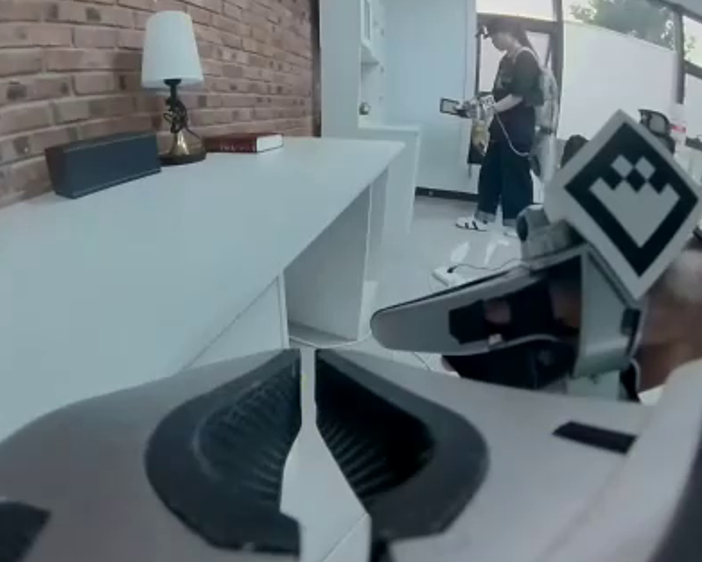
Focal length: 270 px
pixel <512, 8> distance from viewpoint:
5.7 feet
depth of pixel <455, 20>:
5.8 feet
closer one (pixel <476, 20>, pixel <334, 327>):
Pixel <334, 327>
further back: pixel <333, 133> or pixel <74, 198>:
Pixel <333, 133>
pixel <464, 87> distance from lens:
7.0 feet
